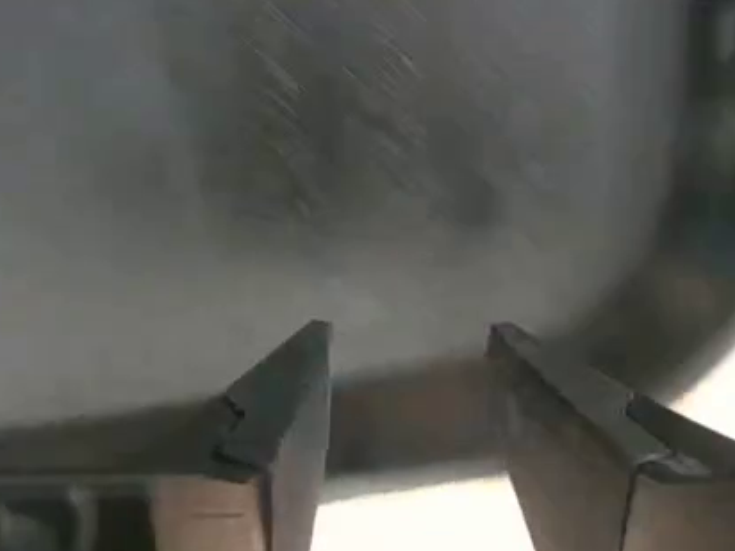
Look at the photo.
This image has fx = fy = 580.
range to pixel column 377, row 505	0.16 meters
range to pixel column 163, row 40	0.11 meters
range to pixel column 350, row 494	0.16 meters
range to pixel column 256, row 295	0.14 meters
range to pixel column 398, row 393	0.15 meters
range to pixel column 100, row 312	0.14 meters
